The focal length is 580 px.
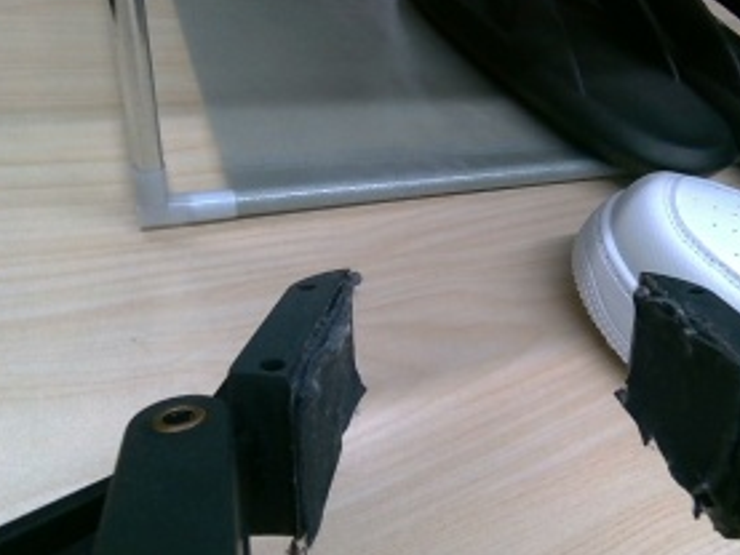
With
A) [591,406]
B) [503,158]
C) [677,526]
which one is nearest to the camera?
[677,526]

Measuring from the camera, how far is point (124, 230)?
23.1 cm

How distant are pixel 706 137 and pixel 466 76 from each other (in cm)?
13.9

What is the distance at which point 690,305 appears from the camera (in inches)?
3.37

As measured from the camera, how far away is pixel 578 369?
21.9cm

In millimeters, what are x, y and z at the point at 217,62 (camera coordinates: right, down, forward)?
(-75, -108, 306)

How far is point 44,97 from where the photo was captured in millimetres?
274

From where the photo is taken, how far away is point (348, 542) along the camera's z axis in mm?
167

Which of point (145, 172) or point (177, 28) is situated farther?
point (177, 28)

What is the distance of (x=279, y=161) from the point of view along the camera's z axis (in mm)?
263

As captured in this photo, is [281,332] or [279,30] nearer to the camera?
[281,332]

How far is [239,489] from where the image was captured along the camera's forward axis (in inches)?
2.49

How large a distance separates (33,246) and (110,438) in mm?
83

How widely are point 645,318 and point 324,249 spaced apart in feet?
0.532

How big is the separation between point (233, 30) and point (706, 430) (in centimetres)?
32.1

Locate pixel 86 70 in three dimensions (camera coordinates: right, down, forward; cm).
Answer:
(-13.1, -9.7, 29.1)

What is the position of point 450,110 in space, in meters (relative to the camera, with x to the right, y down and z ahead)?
(0.044, -0.090, 0.312)

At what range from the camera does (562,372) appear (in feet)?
0.712

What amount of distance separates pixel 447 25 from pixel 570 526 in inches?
11.79

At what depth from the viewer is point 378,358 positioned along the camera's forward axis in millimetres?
209

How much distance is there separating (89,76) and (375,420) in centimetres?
21.4

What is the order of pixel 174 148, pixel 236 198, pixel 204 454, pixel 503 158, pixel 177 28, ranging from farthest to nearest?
pixel 177 28
pixel 503 158
pixel 174 148
pixel 236 198
pixel 204 454

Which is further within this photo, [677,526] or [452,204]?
[452,204]
